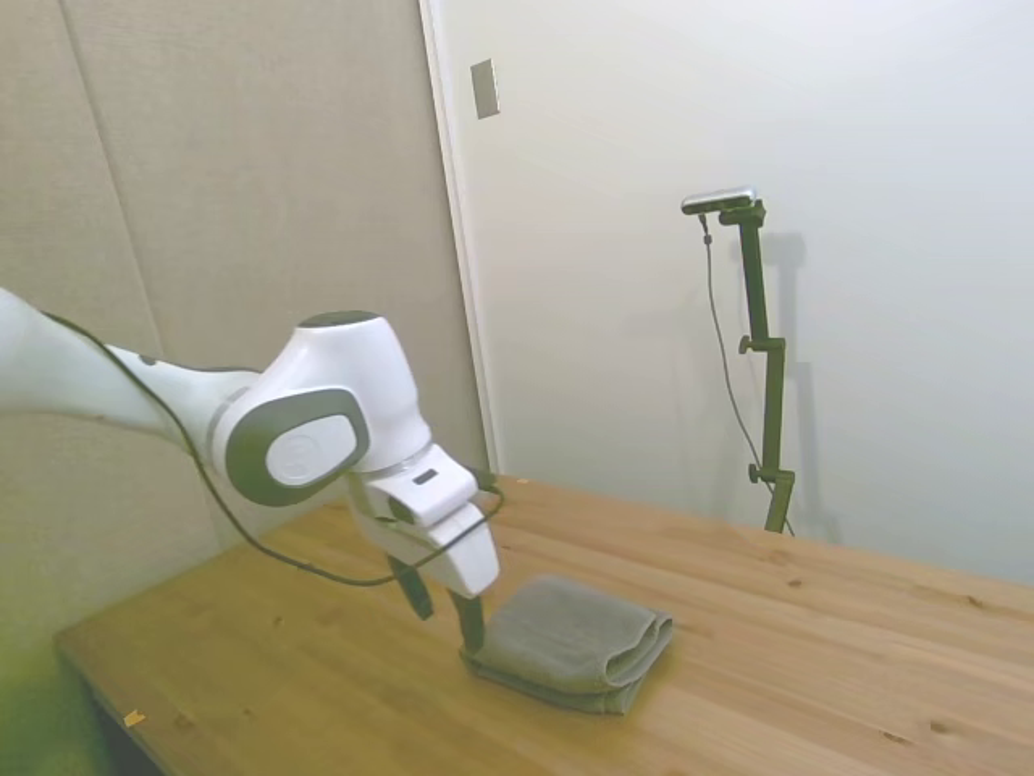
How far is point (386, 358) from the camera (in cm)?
53.4
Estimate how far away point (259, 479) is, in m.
0.470
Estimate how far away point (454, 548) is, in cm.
53.7
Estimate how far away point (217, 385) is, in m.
0.548
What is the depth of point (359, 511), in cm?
66.4
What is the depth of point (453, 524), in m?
0.541
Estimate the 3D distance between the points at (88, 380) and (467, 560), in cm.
32.8
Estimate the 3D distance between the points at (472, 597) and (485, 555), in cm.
7.7
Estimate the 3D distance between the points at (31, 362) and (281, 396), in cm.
15.4
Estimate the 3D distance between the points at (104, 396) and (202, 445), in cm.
7.9
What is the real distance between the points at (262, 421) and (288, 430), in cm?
2.0
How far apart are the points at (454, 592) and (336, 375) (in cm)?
23.7
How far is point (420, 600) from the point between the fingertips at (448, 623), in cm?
4.2
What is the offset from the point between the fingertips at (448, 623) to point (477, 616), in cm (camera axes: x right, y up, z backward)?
3.4, 2.3, 4.5
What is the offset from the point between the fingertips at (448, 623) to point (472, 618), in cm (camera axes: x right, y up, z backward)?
2.9, 2.3, 5.0
